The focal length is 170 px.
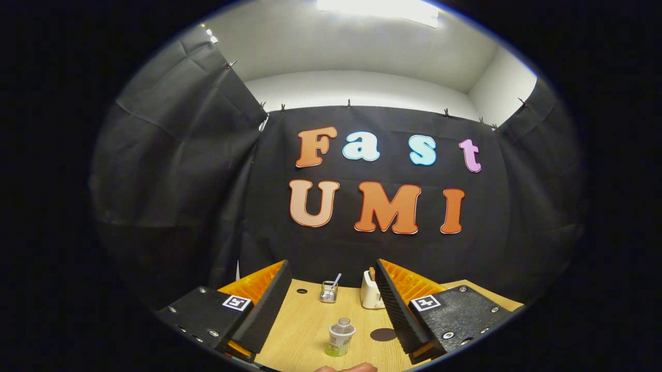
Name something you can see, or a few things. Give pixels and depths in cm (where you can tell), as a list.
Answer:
- cream toaster (370, 297): 49.1 cm
- small bottle (341, 336)
- dark round coaster (383, 334)
- light wooden table (310, 321)
- clear glass cup (329, 292)

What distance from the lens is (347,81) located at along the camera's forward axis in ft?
5.36

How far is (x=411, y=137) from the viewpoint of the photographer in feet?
3.07

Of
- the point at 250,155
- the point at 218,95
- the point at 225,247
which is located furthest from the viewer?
the point at 250,155

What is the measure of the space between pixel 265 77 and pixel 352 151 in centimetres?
228.5

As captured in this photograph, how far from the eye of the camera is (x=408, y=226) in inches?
31.35

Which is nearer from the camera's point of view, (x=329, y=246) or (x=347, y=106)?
(x=329, y=246)

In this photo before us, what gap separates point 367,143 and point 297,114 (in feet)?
1.99

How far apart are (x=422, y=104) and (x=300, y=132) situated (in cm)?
144.7

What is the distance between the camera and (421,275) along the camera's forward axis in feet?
2.40

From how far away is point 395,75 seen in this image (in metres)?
1.63

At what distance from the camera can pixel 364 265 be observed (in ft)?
2.59

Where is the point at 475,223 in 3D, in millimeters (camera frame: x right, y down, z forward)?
(839, 218, 749)

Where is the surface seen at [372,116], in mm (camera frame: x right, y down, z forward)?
(247, -594, 1029)

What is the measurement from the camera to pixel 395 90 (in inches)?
60.85

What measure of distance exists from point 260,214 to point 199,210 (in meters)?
0.39

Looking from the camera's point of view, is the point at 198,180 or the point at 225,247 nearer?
the point at 198,180

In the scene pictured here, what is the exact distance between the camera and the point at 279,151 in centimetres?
102.1
